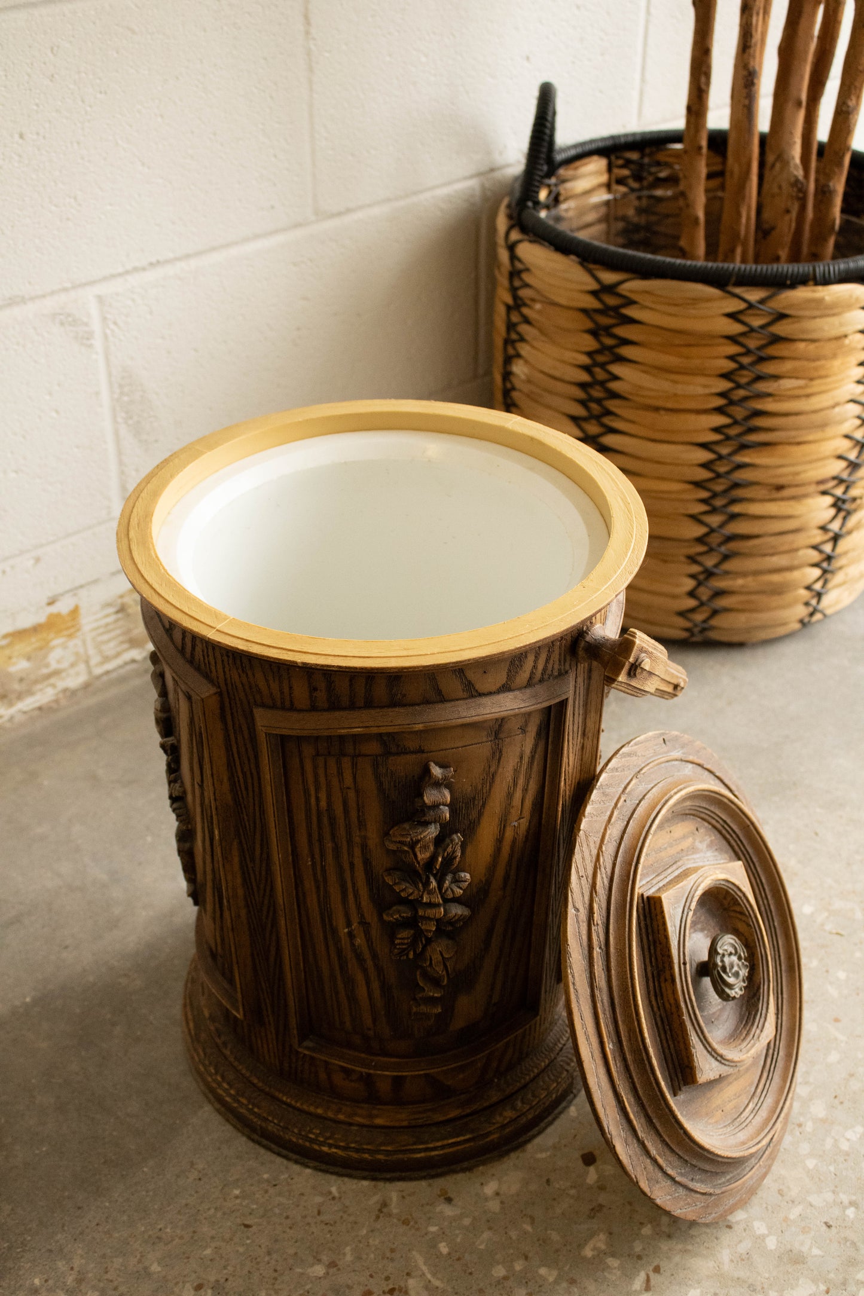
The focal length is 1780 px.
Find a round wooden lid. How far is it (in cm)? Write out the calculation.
Pixel: (683, 977)
Edge pixels: (659, 733), (706, 1219)
Size in the image = √((706 - 659)² + (1219 - 733)²) = 488 px
Actual size ≈ 27.2 cm
Depth = focal length × actual size / size in the image = 1780 × 27.2 / 488 = 99.2 cm
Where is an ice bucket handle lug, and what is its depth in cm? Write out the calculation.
Pixel: (634, 662)
Edge pixels: (579, 636), (684, 688)
Size in the image = √((684 - 579)² + (688 - 636)²) = 117 px
Actual size ≈ 6.0 cm
Depth = focal length × actual size / size in the image = 1780 × 6.0 / 117 = 91.3 cm
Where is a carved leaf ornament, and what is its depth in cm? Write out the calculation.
Pixel: (426, 891)
Edge pixels: (426, 1015), (429, 761)
Size in the image = √((429 - 426)² + (1015 - 761)²) = 254 px
Actual size ≈ 13.5 cm
Depth = focal length × actual size / size in the image = 1780 × 13.5 / 254 = 94.6 cm
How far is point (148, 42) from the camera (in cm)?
121.9
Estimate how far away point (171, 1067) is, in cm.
110.4
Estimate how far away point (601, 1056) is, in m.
0.95
